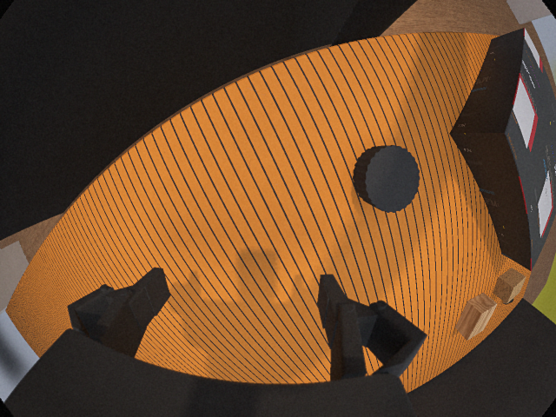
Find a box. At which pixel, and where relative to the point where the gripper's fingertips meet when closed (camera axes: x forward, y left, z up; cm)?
[500, 283], offset (9.9, -43.0, -9.3)

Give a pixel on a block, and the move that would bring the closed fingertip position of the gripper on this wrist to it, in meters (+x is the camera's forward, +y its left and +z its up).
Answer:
[475, 315], offset (0.085, -0.334, -0.125)

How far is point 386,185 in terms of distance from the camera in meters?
0.143

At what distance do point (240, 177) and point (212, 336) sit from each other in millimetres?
188

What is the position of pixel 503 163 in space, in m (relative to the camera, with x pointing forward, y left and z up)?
(0.108, -0.208, 0.041)

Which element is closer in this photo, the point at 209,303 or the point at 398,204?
the point at 398,204

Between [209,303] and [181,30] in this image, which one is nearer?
[209,303]

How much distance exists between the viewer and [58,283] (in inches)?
7.57

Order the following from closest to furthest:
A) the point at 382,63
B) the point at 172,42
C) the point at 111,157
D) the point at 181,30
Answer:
the point at 382,63 → the point at 181,30 → the point at 172,42 → the point at 111,157

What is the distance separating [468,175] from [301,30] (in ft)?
2.474

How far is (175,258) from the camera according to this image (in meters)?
0.180

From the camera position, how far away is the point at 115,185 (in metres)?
0.161

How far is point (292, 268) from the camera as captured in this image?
0.609 ft

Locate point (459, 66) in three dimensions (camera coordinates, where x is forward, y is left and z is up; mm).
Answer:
(135, -209, 164)

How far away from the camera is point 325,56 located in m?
0.140

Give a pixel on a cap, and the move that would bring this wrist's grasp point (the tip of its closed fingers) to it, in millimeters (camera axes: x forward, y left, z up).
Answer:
(387, 177), offset (34, -104, 68)

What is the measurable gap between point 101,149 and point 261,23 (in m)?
0.820

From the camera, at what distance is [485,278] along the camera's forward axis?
0.693 ft

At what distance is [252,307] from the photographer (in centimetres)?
19.6

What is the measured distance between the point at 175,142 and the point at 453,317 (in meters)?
0.451
